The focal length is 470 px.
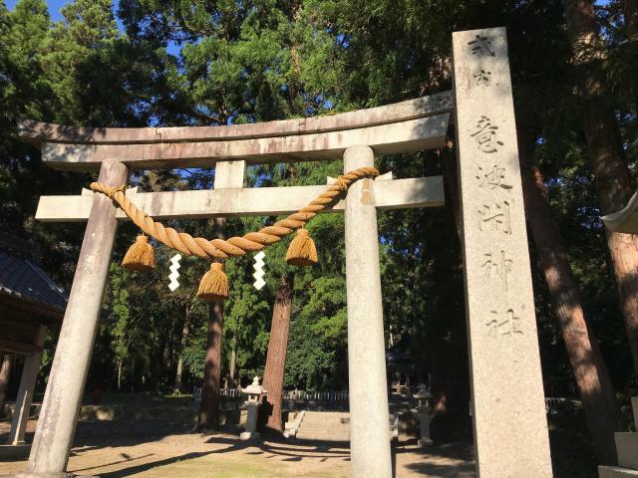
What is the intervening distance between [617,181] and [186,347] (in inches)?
903

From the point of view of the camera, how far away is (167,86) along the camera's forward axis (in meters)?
11.9

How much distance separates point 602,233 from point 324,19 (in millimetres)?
8715

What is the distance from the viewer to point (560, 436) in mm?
9406

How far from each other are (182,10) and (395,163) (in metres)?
7.51

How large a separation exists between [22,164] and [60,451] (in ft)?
29.2

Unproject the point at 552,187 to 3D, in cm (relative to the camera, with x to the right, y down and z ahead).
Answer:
(690, -151, 1377)

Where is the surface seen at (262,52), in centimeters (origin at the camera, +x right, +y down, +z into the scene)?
(-140, -466, 1163)

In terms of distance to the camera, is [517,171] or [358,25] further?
[358,25]

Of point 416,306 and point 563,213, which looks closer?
point 563,213

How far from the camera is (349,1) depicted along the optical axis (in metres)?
7.80

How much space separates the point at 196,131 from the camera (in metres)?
5.72

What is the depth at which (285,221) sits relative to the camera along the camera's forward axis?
487cm

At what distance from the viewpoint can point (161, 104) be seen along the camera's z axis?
12.3 meters

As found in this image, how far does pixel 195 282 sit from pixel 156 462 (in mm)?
15306

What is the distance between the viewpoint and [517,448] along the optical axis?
3.20 meters

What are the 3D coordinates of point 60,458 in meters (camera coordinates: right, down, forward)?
(-2.68, 2.28, 4.84)

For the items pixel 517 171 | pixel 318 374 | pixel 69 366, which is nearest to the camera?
pixel 517 171

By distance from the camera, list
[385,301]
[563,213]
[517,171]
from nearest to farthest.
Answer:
[517,171]
[563,213]
[385,301]

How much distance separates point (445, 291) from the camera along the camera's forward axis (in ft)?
36.5

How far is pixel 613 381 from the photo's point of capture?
1133 cm

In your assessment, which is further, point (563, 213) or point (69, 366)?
point (563, 213)

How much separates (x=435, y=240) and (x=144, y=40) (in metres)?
9.46
